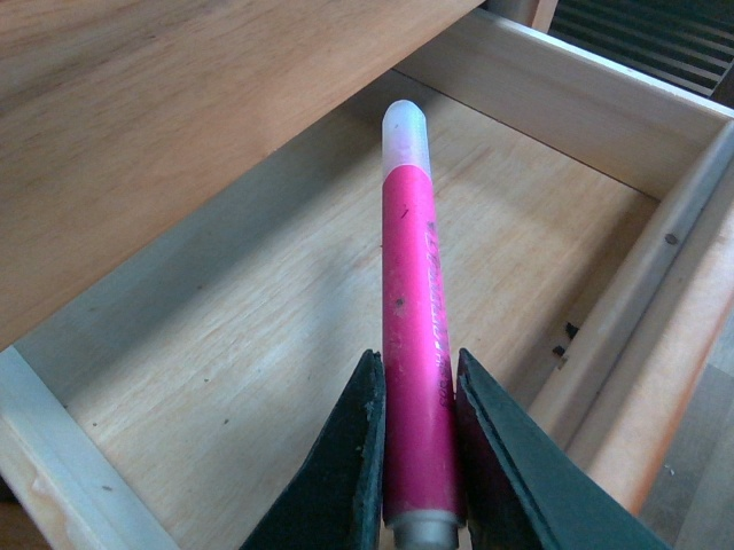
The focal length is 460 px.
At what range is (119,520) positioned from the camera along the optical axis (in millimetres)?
165

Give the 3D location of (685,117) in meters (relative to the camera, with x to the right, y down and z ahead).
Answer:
(0.187, -0.097, 0.266)

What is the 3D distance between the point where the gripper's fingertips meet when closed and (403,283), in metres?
0.020

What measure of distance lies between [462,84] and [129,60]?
29.7 centimetres

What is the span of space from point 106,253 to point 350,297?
15.3 cm

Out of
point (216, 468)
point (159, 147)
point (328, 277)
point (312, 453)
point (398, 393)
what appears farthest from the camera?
point (328, 277)

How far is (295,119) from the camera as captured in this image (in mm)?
173

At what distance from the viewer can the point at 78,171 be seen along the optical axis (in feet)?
0.395

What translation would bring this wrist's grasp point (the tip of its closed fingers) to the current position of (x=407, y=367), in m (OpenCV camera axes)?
(-0.002, -0.001, -0.007)

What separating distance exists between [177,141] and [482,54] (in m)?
0.264

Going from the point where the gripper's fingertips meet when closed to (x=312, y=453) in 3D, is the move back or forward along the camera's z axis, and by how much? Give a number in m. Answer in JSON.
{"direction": "back", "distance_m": 0.032}

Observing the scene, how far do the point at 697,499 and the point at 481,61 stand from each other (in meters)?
0.529

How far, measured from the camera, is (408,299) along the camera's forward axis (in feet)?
0.351

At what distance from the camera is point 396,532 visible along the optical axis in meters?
0.078

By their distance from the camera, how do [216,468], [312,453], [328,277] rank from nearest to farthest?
[312,453]
[216,468]
[328,277]

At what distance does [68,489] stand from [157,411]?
3.26 inches

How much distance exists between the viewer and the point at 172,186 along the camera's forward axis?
0.149 m

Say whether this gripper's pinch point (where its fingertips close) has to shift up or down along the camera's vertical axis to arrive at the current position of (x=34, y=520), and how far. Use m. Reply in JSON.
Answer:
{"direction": "down", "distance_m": 0.059}

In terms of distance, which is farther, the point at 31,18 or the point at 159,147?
the point at 159,147

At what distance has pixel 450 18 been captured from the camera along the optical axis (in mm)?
221

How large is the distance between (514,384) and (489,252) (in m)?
0.088

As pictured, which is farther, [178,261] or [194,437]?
[178,261]

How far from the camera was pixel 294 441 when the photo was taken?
0.230 meters

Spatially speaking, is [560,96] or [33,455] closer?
[33,455]

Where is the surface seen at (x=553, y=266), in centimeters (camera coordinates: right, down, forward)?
(11.7, -1.0, 28.6)

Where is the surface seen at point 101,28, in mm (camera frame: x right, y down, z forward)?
(-57, -55, 98)

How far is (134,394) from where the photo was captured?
0.240 m
